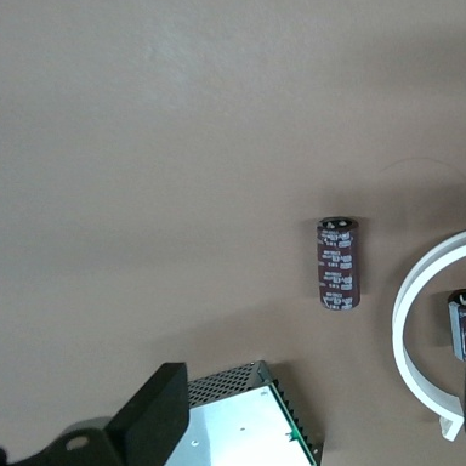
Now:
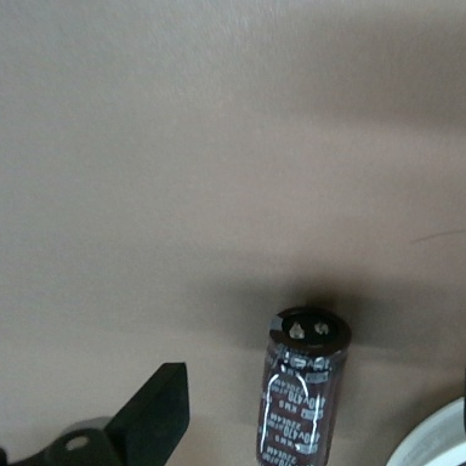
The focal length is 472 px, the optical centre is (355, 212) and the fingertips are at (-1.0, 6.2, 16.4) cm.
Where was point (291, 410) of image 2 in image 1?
[335, 266]
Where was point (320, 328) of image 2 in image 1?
[342, 223]
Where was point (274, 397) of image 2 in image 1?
[325, 261]
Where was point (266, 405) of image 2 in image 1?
[322, 268]
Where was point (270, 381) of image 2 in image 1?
[321, 254]
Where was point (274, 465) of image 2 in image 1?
[331, 301]
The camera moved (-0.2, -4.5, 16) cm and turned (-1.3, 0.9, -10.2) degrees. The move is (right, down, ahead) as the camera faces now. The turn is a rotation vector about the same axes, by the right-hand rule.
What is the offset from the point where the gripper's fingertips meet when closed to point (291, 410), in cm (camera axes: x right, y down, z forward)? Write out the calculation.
In image 1: (335, 266)
Lens distortion: small
With the camera's turn undone = (335, 266) rotated by (1.3, -0.9, 10.2) degrees = (319, 250)
Parallax in y = 250 - 410 = -160 px
Pixels from centre = 250 - 212 = 38 px
Depth = (focal length * move down - pixels from centre * move ahead) / parallax = (472 * (-4.5) - 38 * 16) / (-160) = (-2124 - 608) / (-160) = -2732 / (-160) = 17.1 cm
Right of the camera = (x - centre x) * depth / focal length = (291 - 355) * 17.1 / 472 = -2.3 cm
Down from the camera = (y - centre y) * depth / focal length = (410 - 212) * 17.1 / 472 = 7.2 cm
Offset = (right, down, depth) - fingertips = (-2.3, 7.2, 17.1) - (-1.0, 6.2, 16.4) = (-1.3, 1.0, 0.7) cm
Between the fingers? maybe
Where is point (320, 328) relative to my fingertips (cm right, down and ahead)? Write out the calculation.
In image 1: (342, 223)
Lens distortion: small
With the camera's turn undone = (342, 223) rotated by (1.3, -0.9, 10.2) degrees = (334, 209)
Parallax in y = 209 - 328 = -119 px
Pixels from centre = 209 - 212 = -3 px
Depth = (focal length * move down - pixels from centre * move ahead) / parallax = (472 * (-4.5) - (-3) * 16) / (-119) = (-2124 - (-48)) / (-119) = -2076 / (-119) = 17.4 cm
Right of the camera = (x - centre x) * depth / focal length = (320 - 355) * 17.4 / 472 = -1.3 cm
Down from the camera = (y - centre y) * depth / focal length = (328 - 212) * 17.4 / 472 = 4.3 cm
Offset = (right, down, depth) - fingertips = (-1.3, 4.3, 17.4) - (-1.0, 6.2, 16.4) = (-0.3, -1.9, 1.0) cm
Between the fingers? no
